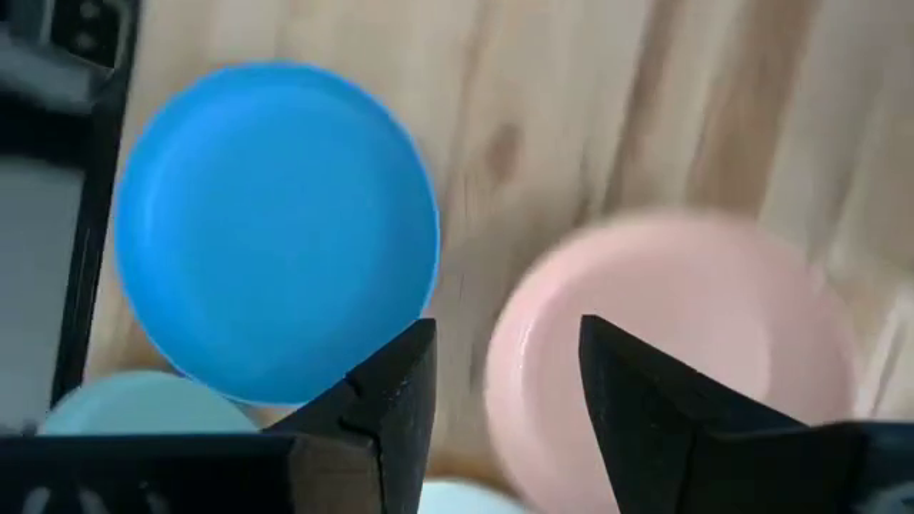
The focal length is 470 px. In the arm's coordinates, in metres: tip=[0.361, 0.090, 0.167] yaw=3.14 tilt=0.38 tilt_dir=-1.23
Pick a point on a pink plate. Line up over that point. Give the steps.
Pink plate: pixel (687, 277)
Spot straight below the gripper: (519, 291)
Error right in the picture ≈ 0.094 m
Error up in the picture ≈ 0.008 m
Picture right, in the arm's axes = (cos(yaw), sin(yaw)) = (cos(3.14), sin(3.14)) = (-1.000, 0.002)
Picture up, in the arm's axes = (-sin(yaw), cos(yaw)) = (-0.002, -1.000)
Move = error right × picture right + error up × picture up = 0.094 × (-1.000, 0.002) + 0.008 × (-0.002, -1.000) = (-0.094, -0.008) m
Target = tip + move = (0.361, 0.090) + (-0.094, -0.008) = (0.267, 0.082) m
Length of the move = √((-0.094)² + (-0.008)²) = 0.094 m
Already lined up (within 0.02 m)? 0.094 ≥ 0.02, so no
